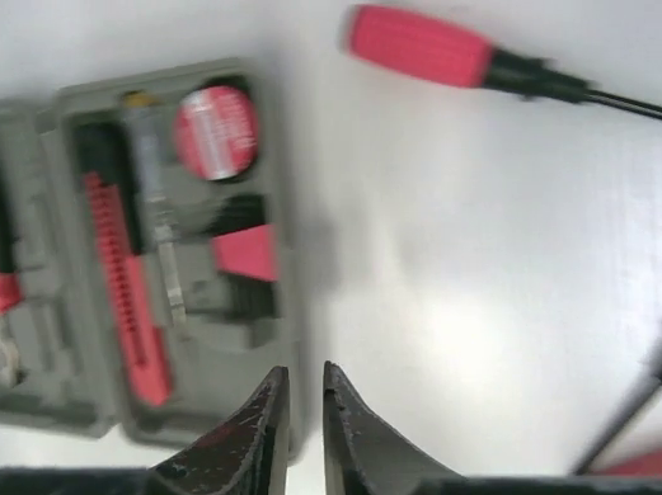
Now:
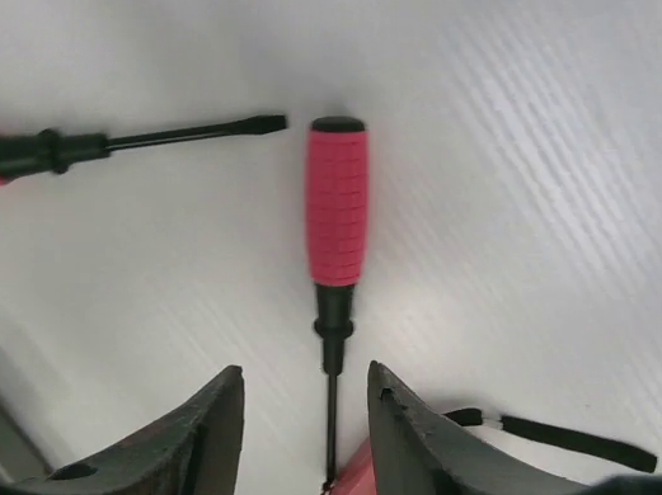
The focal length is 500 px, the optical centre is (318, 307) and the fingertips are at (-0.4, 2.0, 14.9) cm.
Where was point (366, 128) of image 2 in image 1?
out of view
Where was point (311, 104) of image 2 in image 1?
out of view
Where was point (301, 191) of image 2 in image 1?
out of view
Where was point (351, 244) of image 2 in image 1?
out of view
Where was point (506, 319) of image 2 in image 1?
out of view
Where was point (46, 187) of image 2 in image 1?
[505, 106]
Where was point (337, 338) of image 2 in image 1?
out of view
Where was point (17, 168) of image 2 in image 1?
[503, 79]
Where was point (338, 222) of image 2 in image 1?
out of view
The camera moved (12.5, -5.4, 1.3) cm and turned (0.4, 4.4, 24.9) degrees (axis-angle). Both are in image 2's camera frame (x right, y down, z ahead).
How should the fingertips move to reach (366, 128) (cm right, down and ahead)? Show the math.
Match in image 1: out of view, so can't triangulate
Estimated depth ≈ 15.9 cm
Right of the camera = (x − centre x) × depth ÷ focal length = (366 − 318) × 15.9 ÷ 500 = 1.5 cm
Down from the camera = (y − centre y) × depth ÷ focal length = (128 − 307) × 15.9 ÷ 500 = -5.7 cm
From the fingertips = (right, down, depth) − fingertips = (1.5, -5.7, 15.9) − (-0.4, 2.0, 14.9) = (1.9, -7.7, 1.0) cm
Between the fingers? no
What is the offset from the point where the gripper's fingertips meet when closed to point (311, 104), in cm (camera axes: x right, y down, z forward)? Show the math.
Match in image 1: out of view, so can't triangulate
Estimated depth ≈ 17.3 cm
Right of the camera = (x − centre x) × depth ÷ focal length = (311 − 318) × 17.3 ÷ 500 = -0.2 cm
Down from the camera = (y − centre y) × depth ÷ focal length = (104 − 307) × 17.3 ÷ 500 = -7.0 cm
From the fingertips = (right, down, depth) − fingertips = (-0.2, -7.0, 17.3) − (-0.4, 2.0, 14.9) = (0.2, -9.0, 2.4) cm
Between the fingers? no
